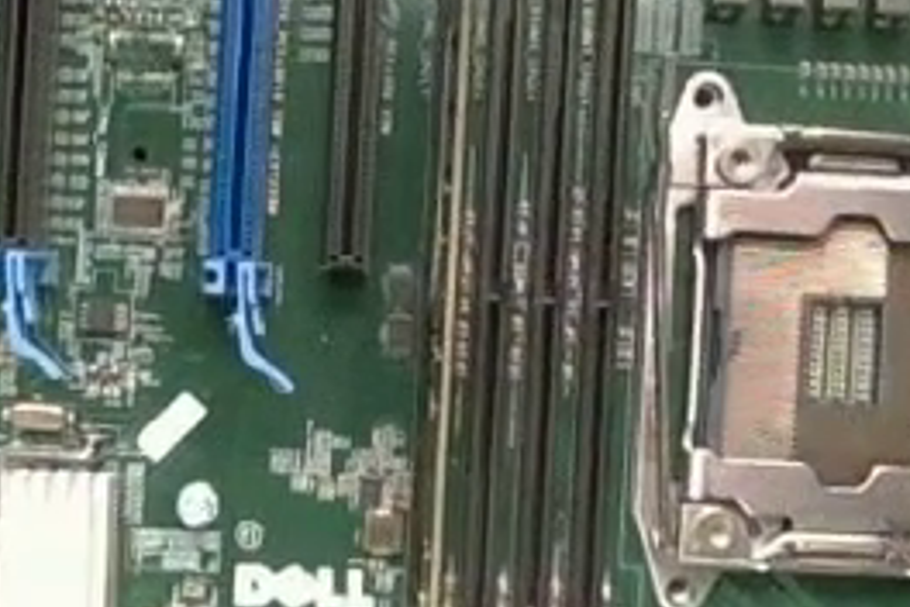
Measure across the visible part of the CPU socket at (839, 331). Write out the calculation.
Actual size ≈ 8.4 cm
Opposite edges: (831, 573), (846, 132)
Apparent size = √((846 - 831)² + (573 - 132)²) = 441 px
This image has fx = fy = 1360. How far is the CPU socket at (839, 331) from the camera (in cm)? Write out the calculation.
Distance from the camera = focal length · actual size / apparent size = 1360 · 8.4 / 441 = 25.9 cm
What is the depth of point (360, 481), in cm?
26.0
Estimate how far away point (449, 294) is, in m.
0.25
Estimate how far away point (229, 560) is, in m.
0.26
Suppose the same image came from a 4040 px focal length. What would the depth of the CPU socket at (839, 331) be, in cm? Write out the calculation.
Distance from the camera = focal length · actual size / apparent size = 4040 · 8.4 / 441 = 77.0 cm
